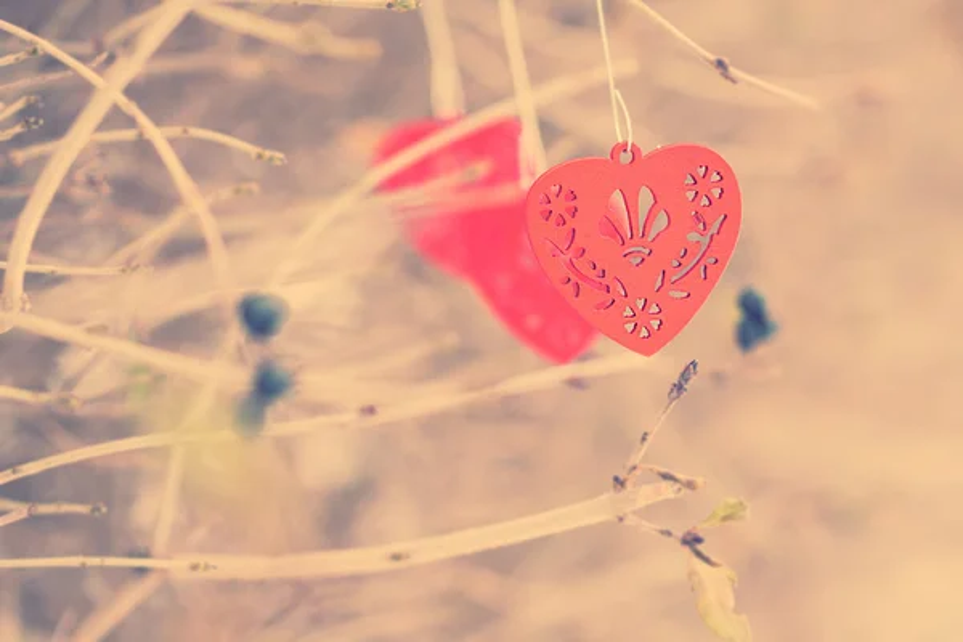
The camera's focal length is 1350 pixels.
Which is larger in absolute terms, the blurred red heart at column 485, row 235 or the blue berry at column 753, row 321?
the blurred red heart

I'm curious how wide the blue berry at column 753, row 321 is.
about 0.4 inches

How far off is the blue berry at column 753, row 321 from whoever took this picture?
about 15.2 inches

